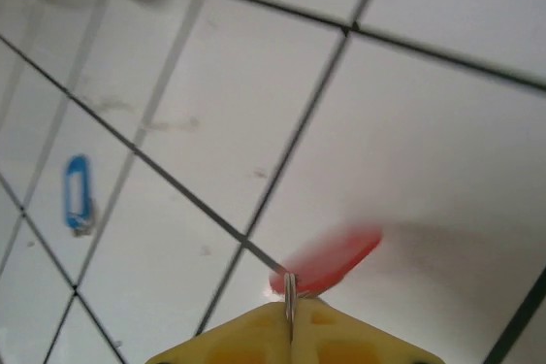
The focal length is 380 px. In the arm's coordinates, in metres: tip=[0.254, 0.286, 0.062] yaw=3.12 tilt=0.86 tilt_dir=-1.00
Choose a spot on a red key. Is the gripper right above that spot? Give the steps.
Red key: pixel (327, 257)
Spot straight below the gripper: (372, 303)
Gap right in the image ≈ -0.017 m
Gap up in the image ≈ 0.017 m
Image right, in the arm's axes = (cos(yaw), sin(yaw)) = (cos(3.12), sin(3.12)) = (-1.000, 0.022)
Image up, in the arm's axes = (-sin(yaw), cos(yaw)) = (-0.022, -1.000)
Move = gap right × image right + gap up × image up = -0.017 × (-1.000, 0.022) + 0.017 × (-0.022, -1.000) = (0.017, -0.017) m
Target = tip + move = (0.254, 0.286) + (0.017, -0.017) = (0.271, 0.269) m
Distance to move = √(0.017² + (-0.017)²) = 0.024 m
Lined up (within 0.02 m)? 0.024 ≥ 0.02, so no
